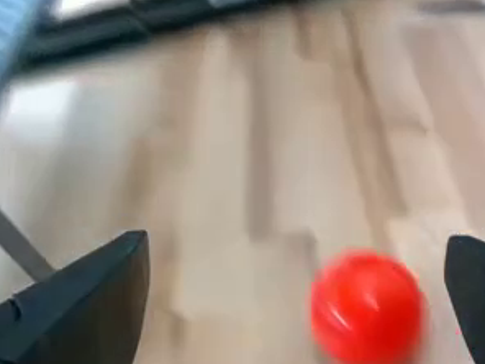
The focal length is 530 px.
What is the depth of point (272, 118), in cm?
40.9
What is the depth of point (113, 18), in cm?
57.1
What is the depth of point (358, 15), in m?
0.478
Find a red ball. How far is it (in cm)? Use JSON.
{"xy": [367, 299], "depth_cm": 23.7}
